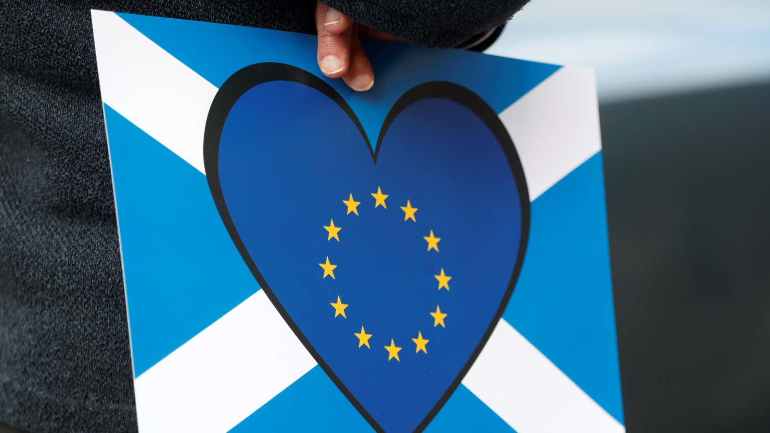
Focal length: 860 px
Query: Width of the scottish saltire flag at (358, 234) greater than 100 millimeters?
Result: Yes
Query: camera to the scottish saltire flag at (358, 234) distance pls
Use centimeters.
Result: The scottish saltire flag at (358, 234) is at a depth of 44.6 centimeters.
